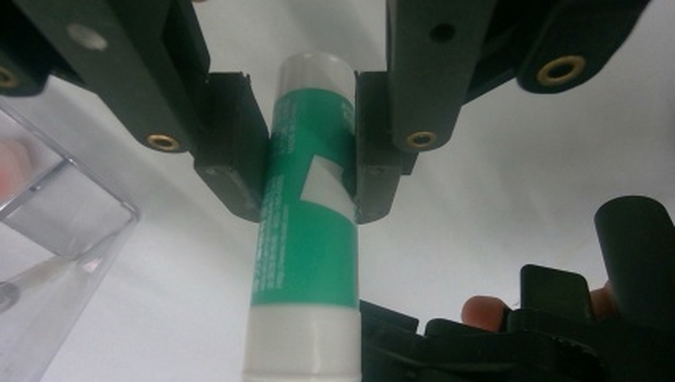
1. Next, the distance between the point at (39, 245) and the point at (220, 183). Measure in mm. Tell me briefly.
Around 107 mm.
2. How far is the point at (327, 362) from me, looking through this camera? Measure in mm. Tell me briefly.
65 mm.
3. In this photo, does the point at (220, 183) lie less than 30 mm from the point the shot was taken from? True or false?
False.
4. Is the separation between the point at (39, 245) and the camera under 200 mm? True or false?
True.
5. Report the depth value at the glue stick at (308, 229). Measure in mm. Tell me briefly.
About 73 mm from the camera.
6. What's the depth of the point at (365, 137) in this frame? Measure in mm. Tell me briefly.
Maybe 68 mm.
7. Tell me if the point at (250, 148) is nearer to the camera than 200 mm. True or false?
True.
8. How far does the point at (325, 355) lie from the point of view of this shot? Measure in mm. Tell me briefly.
That's 64 mm.
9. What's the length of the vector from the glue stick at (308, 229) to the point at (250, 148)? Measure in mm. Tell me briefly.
Approximately 22 mm.
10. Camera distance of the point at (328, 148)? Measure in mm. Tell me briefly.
Roughly 82 mm.
